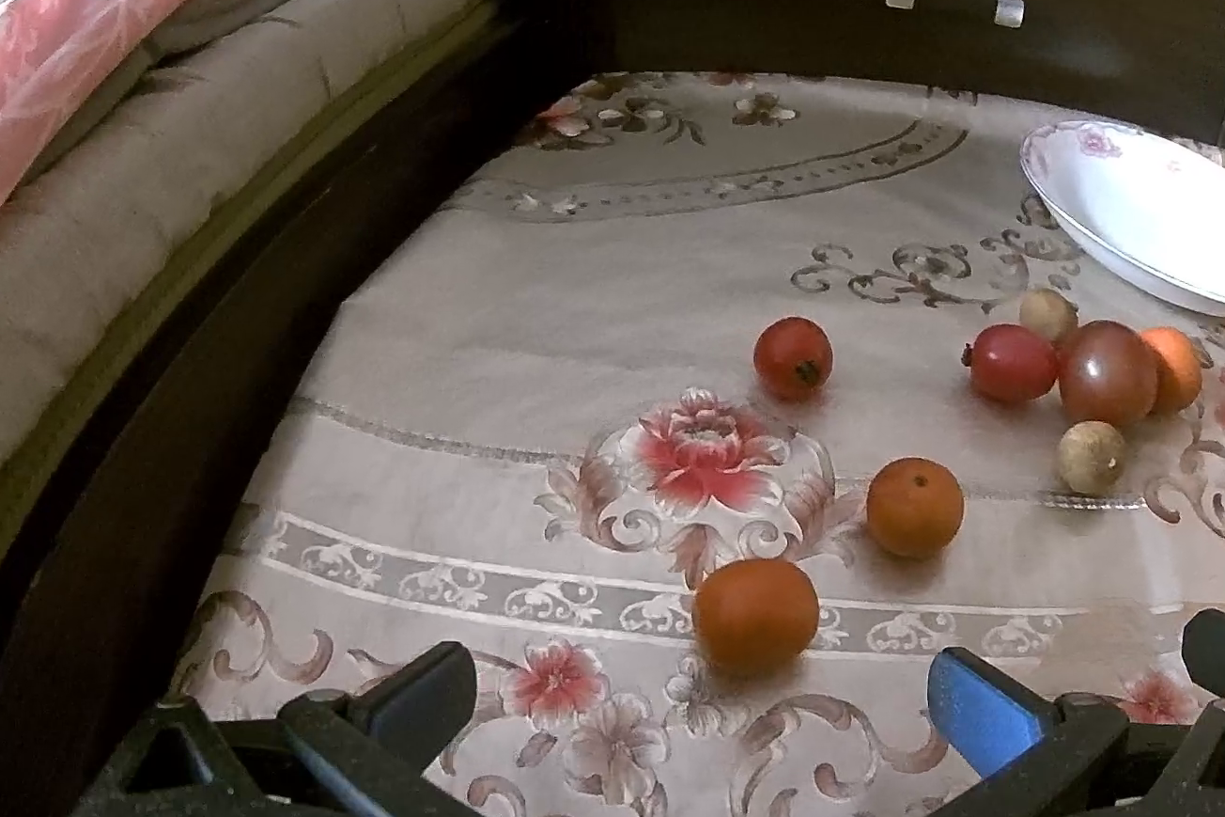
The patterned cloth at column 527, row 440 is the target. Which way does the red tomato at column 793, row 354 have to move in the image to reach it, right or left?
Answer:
Left
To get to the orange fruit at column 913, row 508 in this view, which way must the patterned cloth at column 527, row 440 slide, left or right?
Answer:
Right
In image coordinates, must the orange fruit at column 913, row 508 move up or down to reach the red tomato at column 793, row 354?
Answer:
Up
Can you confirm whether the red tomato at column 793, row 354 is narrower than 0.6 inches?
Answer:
Nope
